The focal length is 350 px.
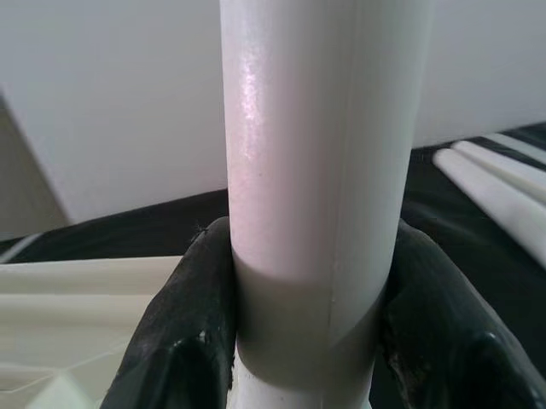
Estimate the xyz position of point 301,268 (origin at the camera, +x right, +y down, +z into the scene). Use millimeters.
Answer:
(5, 12, 62)

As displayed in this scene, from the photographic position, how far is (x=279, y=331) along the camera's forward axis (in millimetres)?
68

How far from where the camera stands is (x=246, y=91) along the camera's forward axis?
0.060 meters

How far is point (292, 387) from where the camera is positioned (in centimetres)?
7.3

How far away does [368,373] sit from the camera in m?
0.078

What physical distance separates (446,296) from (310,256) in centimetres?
2.4

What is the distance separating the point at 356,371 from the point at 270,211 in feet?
0.130

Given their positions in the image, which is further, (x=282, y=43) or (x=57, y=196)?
(x=57, y=196)

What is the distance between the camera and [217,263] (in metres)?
0.070

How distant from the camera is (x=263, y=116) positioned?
0.059 meters

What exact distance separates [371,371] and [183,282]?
4.8cm

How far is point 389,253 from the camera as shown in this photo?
0.066m

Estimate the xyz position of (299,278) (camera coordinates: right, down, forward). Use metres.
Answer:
(0.005, 0.014, 0.062)

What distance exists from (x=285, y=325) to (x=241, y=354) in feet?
0.065

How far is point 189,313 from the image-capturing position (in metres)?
0.058

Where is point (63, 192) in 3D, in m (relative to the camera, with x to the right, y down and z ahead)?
(-0.336, -0.012, 0.551)

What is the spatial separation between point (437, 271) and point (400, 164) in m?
0.021

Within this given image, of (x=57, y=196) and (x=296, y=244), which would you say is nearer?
(x=296, y=244)

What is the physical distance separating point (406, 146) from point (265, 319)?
0.139ft

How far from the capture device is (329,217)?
5.9 cm

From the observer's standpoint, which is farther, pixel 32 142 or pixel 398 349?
pixel 32 142
